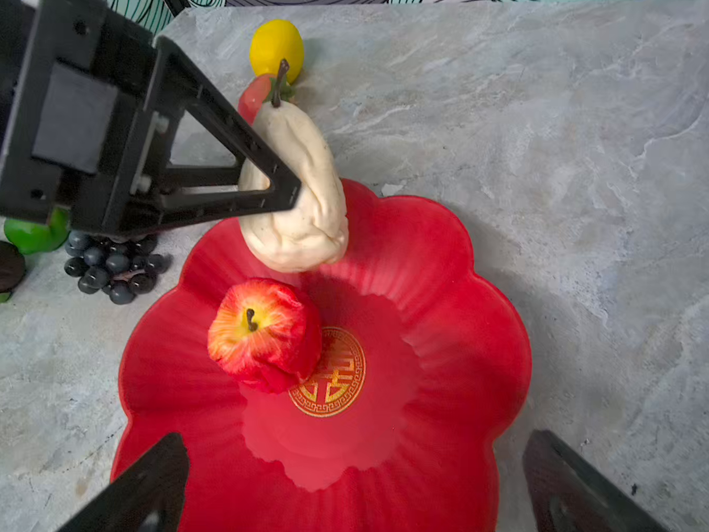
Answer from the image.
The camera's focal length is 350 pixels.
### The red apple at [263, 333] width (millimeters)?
70 millimeters wide.

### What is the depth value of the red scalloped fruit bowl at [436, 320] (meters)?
Somewhere near 0.242 meters.

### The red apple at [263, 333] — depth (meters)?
Close to 0.210 meters.

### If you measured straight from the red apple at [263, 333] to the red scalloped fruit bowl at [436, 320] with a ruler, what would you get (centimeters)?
~11.5 centimeters

